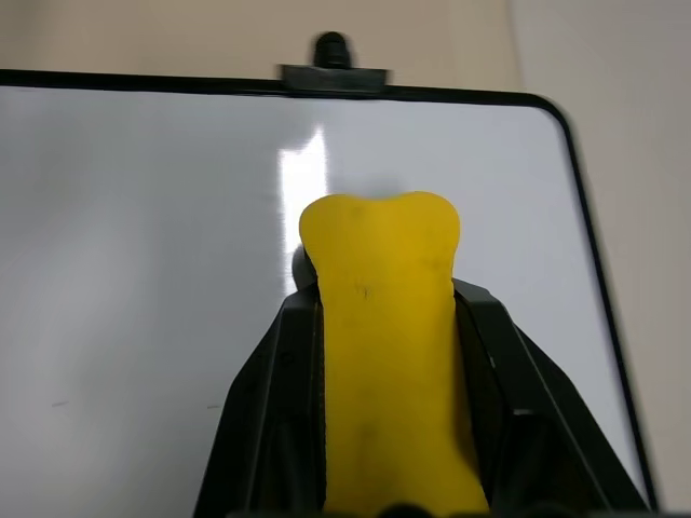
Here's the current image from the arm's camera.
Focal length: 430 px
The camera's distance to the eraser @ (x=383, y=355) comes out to 81 mm.
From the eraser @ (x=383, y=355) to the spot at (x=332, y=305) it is 14 mm.
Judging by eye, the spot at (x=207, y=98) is 109 mm from the camera.
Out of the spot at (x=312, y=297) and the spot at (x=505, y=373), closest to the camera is the spot at (x=505, y=373).
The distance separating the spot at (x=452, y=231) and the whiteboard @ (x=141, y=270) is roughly 71 mm.
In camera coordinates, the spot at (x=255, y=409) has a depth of 63 mm.
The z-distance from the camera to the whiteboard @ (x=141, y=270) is 98 mm.
